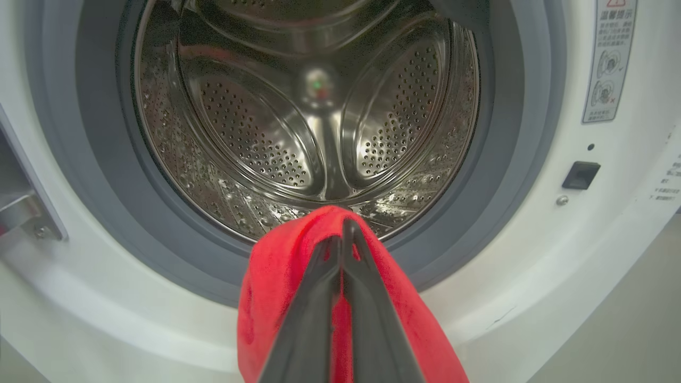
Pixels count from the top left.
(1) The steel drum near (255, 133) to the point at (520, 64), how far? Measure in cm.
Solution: 41.0 centimeters
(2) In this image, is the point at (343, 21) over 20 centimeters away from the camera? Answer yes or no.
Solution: Yes
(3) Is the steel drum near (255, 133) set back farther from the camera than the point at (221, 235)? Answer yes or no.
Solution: Yes
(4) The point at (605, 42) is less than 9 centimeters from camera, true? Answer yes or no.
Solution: No
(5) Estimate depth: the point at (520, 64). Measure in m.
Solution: 0.146 meters
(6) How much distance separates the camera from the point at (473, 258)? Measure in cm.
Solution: 22.8 centimeters
